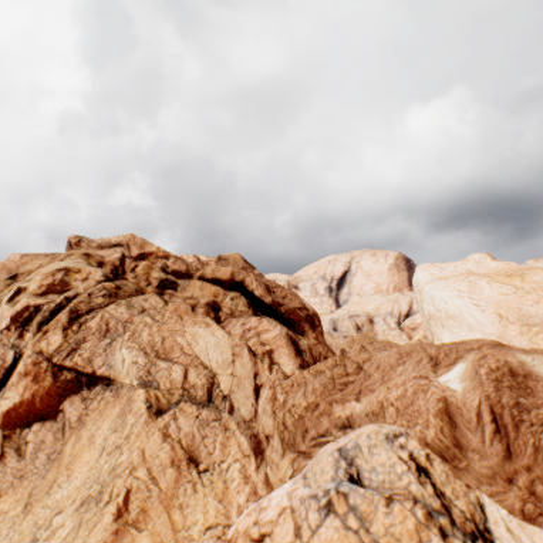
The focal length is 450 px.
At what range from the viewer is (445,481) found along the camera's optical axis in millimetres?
22218

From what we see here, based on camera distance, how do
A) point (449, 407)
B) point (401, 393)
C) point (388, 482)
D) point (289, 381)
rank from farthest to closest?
point (289, 381), point (401, 393), point (449, 407), point (388, 482)

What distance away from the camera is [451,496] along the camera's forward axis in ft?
71.4

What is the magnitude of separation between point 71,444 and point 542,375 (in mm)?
25232

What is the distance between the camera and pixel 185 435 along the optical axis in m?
26.7

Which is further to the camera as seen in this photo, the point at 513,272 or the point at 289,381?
the point at 513,272

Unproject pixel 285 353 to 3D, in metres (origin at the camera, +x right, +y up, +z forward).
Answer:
(0.90, -6.15, 36.00)

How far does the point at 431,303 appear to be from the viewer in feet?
123

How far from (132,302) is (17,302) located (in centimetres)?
744

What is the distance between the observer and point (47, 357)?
27913 mm

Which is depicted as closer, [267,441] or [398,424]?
[398,424]

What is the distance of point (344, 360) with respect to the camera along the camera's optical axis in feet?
109

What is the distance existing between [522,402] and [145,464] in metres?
18.9

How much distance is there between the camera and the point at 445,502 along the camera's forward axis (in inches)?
838

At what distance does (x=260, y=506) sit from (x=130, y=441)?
8185 mm

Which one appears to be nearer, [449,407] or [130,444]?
[449,407]

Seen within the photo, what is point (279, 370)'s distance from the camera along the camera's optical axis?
112 feet

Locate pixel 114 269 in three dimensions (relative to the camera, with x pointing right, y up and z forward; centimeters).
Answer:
(-1280, 20, 3641)

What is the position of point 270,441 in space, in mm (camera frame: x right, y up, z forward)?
(-170, -10350, 29606)

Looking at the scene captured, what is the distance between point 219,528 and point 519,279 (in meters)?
26.1

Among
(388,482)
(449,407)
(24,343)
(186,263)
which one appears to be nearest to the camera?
(388,482)

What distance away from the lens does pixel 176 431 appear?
2657cm

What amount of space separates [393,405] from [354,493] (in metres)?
5.68
